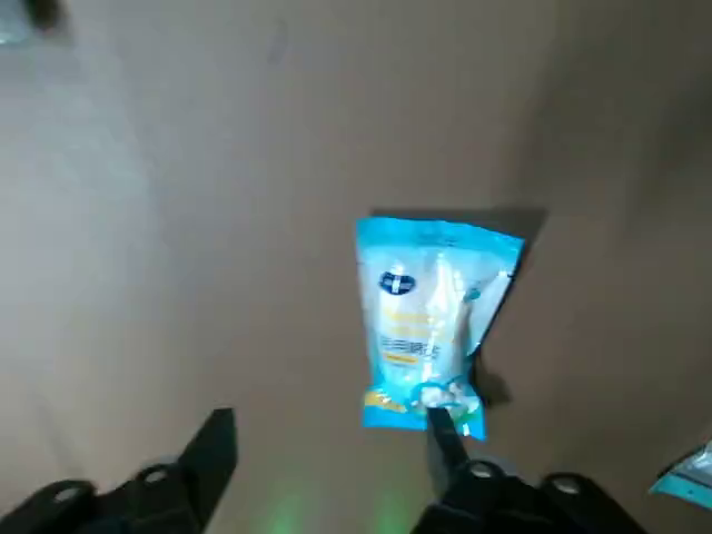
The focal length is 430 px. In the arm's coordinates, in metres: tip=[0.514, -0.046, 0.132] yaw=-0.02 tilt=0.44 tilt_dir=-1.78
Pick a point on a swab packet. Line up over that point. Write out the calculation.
Swab packet: at (436, 277)
Spot straight below the gripper: (361, 254)
Offset right in the picture: about 0.046 m
Offset up in the picture: about -0.012 m
Picture right, in the arm's axes = (cos(yaw), sin(yaw)) = (cos(-0.02), sin(-0.02)) = (1.000, -0.020)
Picture up, in the arm's axes = (-sin(yaw), cos(yaw)) = (0.020, 1.000)
Move = offset right * picture right + offset up * picture up = 0.046 * (1.000, -0.020) + (-0.012) * (0.020, 1.000) = (0.046, -0.013) m
New position = tip + move = (0.514, -0.046) + (0.046, -0.013) = (0.560, -0.059) m
Length of the move = sqrt(0.046^2 + (-0.013)^2) = 0.048 m
Lined up before moving (within 0.02 m)? 0.048 >= 0.02, so no
